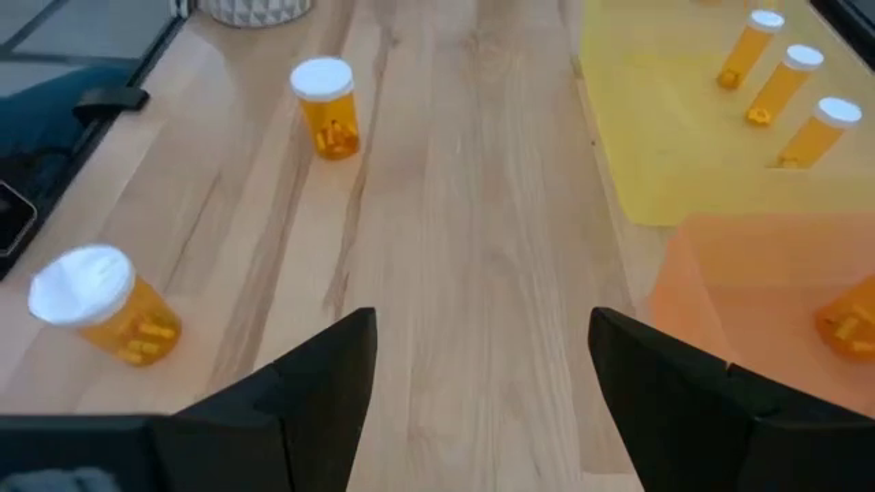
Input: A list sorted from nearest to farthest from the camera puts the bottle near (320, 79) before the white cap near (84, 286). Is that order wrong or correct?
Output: Wrong.
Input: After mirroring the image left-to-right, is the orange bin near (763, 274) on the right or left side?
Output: Left.
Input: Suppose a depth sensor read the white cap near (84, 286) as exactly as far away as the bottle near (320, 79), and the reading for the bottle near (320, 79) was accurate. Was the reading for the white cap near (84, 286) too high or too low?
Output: Too high.
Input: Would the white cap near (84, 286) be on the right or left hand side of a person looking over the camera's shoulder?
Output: Left.
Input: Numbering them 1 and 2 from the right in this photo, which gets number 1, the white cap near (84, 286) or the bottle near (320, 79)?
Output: The bottle.
